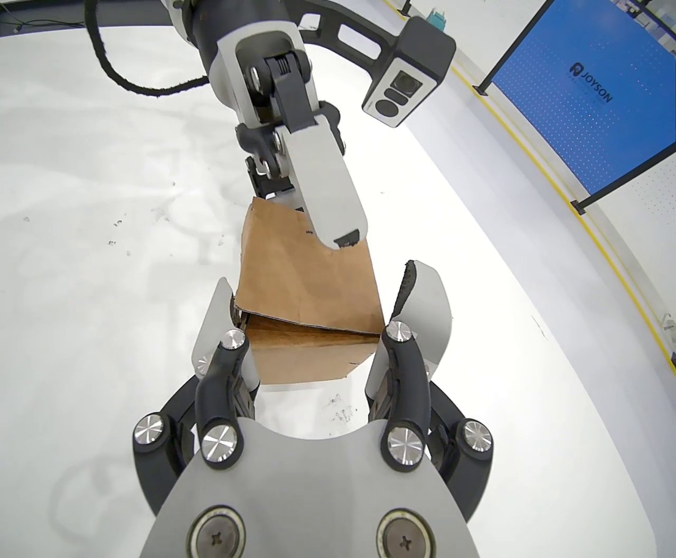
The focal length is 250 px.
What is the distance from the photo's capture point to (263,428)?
0.06 m

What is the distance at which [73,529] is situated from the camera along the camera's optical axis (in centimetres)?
14.1

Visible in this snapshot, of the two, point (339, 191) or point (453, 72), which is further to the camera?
point (453, 72)

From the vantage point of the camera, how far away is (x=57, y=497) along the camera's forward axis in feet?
0.47

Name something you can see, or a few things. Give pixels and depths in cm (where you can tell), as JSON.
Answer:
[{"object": "blue panel", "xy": [596, 90]}, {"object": "carton", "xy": [306, 275], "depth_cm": 13.1}]

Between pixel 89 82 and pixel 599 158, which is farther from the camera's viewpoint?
pixel 599 158

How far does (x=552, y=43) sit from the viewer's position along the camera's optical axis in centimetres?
165.5

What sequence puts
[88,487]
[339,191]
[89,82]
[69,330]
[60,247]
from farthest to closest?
[89,82], [60,247], [69,330], [88,487], [339,191]

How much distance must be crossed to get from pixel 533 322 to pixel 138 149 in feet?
1.69

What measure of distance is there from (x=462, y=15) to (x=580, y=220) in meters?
1.96

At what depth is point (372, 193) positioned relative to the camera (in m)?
0.34

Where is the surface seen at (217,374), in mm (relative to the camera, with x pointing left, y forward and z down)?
(33, 78, 31)

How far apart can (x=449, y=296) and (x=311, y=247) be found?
0.752 feet

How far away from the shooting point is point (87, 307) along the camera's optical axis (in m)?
0.20

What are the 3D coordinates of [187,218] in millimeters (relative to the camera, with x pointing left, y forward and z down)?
(134, 250, -53)

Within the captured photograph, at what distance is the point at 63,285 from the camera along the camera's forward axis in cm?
19.6

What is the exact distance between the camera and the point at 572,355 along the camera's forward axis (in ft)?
4.15
